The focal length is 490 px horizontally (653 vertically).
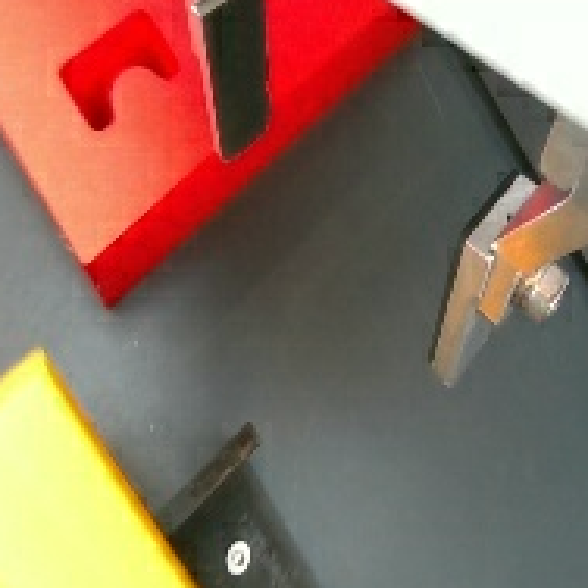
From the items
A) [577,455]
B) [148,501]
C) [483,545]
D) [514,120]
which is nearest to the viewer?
[148,501]

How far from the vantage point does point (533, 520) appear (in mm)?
248

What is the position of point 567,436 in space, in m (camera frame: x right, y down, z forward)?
(0.152, 0.059, 0.262)

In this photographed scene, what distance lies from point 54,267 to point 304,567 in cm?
15.5

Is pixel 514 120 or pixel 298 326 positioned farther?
pixel 514 120

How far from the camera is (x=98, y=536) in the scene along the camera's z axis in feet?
0.446

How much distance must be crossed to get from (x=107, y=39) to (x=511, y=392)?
236mm

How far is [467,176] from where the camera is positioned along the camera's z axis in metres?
0.284

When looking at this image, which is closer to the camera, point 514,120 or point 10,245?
point 10,245

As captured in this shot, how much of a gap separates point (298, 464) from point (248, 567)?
0.138 feet

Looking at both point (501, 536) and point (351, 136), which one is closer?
point (501, 536)

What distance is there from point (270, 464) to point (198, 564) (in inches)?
1.81

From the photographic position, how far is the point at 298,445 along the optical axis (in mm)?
234

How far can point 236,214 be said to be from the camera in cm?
25.3

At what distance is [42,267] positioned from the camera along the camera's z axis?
9.04 inches

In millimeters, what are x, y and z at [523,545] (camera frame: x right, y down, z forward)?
(120, 98, 244)

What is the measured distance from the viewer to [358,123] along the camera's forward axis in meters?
0.277

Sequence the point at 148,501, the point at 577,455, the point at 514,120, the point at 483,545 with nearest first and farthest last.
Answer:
the point at 148,501 < the point at 483,545 < the point at 577,455 < the point at 514,120

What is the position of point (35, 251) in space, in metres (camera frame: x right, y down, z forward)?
(-0.119, -0.015, 0.231)

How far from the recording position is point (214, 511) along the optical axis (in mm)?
215

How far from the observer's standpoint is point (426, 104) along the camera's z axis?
0.948 feet

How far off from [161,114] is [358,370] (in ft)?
0.423

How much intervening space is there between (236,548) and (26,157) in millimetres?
144
